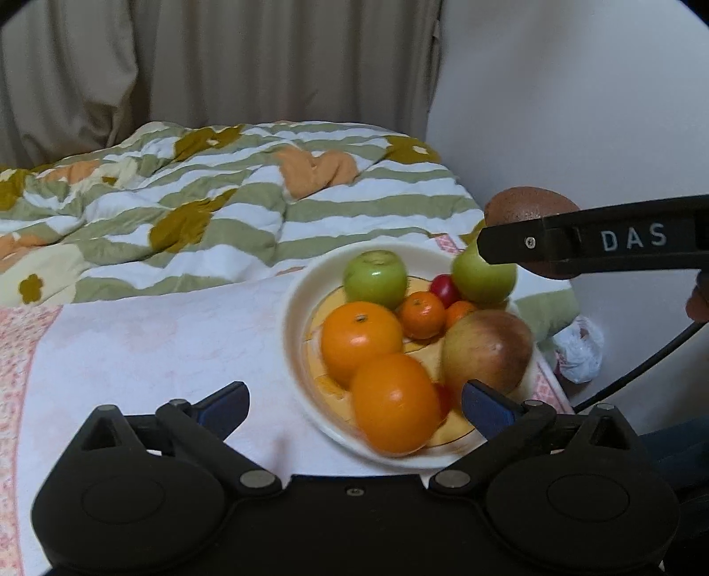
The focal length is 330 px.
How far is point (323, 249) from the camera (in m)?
0.614
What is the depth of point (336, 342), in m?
0.208
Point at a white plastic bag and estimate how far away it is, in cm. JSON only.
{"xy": [579, 343], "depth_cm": 63.8}
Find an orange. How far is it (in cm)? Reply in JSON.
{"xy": [395, 398], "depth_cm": 16.3}
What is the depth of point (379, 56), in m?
1.021
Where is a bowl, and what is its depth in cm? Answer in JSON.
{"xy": [313, 294], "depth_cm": 26.7}
